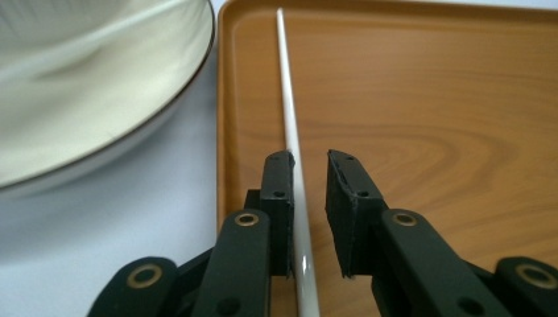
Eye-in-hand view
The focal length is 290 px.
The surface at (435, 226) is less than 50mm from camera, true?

No.

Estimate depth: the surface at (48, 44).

105mm.

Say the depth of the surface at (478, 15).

220mm.

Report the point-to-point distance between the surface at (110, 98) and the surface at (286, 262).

115mm.

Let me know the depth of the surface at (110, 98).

134mm.

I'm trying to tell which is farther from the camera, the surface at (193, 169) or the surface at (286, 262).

The surface at (193, 169).

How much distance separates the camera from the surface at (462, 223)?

126mm.

